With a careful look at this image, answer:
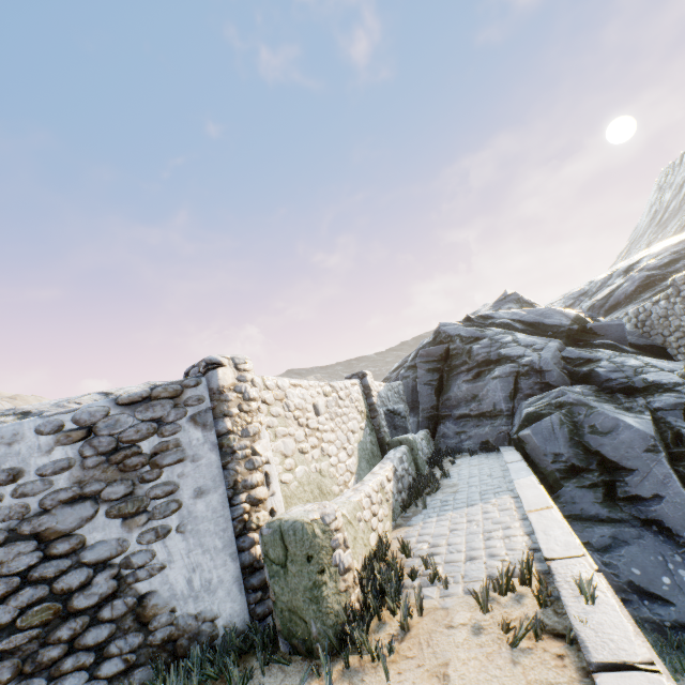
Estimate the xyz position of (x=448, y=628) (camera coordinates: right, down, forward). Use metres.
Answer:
(0.95, 2.56, 3.06)

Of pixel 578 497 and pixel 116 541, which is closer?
pixel 116 541

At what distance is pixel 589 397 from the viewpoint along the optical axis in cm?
871

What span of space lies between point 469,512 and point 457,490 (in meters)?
1.45

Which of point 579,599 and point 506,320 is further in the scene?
point 506,320

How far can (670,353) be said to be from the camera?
9.88m

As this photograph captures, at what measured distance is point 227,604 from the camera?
12.1ft

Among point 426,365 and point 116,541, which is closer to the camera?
point 116,541

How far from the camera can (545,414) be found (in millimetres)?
8875

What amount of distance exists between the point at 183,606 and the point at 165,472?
54.0 inches

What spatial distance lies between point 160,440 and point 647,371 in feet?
36.6

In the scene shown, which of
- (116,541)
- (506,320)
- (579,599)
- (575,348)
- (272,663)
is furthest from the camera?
(506,320)

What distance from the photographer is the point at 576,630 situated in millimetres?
2469

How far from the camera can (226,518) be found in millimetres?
3893

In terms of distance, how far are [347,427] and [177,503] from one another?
4.45m

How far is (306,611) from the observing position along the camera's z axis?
10.6 feet

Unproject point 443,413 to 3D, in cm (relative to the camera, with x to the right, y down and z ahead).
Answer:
(371, 261, 1257)

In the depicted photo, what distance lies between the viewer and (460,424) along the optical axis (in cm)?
1166

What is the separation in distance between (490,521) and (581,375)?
668 centimetres

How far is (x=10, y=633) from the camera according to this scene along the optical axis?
3.24 metres

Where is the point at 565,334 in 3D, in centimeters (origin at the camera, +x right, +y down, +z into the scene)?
(727, -26, 1116)

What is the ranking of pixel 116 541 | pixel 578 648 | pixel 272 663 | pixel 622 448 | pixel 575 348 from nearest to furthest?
pixel 578 648 < pixel 272 663 < pixel 116 541 < pixel 622 448 < pixel 575 348

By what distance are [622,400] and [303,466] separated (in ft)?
27.0
